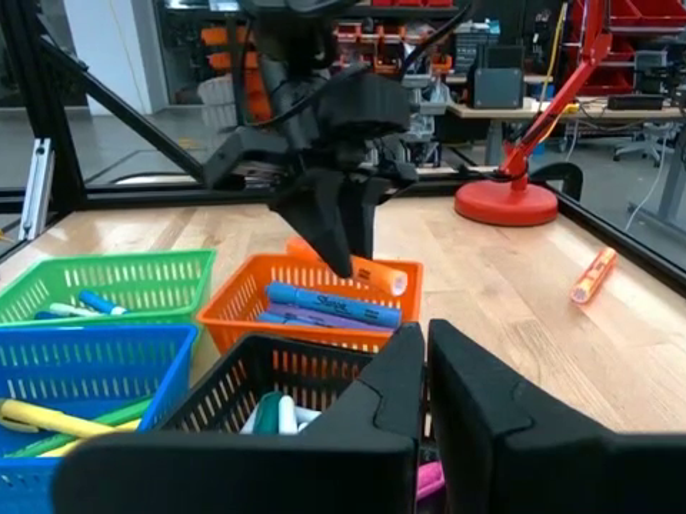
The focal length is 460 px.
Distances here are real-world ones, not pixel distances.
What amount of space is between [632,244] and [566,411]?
0.547m

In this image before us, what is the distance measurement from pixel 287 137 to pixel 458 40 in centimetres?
221.6

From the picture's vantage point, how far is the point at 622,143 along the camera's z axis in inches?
159.18

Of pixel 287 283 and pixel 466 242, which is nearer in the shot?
pixel 287 283

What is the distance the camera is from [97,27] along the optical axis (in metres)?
4.260

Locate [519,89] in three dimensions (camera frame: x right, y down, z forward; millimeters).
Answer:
(865, -821, 2221)

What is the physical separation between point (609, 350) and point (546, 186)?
0.429 meters

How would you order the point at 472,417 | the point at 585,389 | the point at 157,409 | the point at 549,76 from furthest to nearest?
1. the point at 549,76
2. the point at 585,389
3. the point at 157,409
4. the point at 472,417

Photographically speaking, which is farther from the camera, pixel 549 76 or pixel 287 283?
pixel 549 76

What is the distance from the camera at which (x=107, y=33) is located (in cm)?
429.2

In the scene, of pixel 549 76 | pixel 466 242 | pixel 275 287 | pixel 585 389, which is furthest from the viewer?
pixel 549 76

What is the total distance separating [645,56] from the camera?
3.050 meters

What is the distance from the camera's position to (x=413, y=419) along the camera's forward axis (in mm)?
62

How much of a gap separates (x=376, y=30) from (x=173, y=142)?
1.640 meters

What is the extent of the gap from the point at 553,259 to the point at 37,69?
71.5 centimetres

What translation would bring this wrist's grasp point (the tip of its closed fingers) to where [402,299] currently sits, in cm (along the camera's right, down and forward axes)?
(3.2, 1.6, 27.4)

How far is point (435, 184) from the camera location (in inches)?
29.25

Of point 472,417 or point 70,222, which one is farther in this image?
point 70,222

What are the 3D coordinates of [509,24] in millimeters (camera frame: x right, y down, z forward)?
(1188, -1654, 3234)

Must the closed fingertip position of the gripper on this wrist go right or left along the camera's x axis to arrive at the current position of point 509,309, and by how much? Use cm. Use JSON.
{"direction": "right", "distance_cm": 14.0}

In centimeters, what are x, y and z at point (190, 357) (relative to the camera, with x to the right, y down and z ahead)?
(-9.7, 6.5, 30.4)

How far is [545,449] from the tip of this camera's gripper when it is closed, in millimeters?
58

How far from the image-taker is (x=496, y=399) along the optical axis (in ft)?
0.217

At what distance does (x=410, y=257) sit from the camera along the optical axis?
0.539 meters

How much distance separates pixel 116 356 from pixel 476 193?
51.4 cm

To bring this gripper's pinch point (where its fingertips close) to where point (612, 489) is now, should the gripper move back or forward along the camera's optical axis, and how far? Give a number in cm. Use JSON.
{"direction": "back", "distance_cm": 7.4}

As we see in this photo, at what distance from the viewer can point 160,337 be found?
31.8 centimetres
